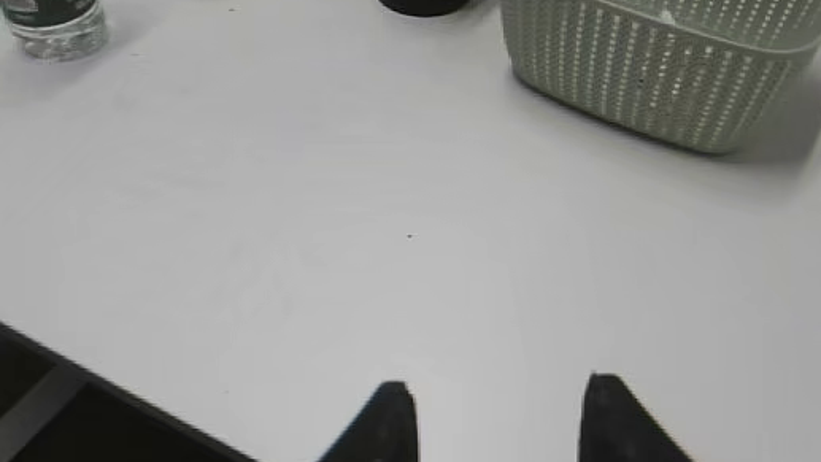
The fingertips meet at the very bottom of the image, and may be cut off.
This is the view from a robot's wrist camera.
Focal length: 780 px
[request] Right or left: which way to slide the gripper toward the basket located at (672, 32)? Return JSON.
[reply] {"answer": "right"}
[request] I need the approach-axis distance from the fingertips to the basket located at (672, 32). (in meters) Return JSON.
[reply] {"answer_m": 0.345}
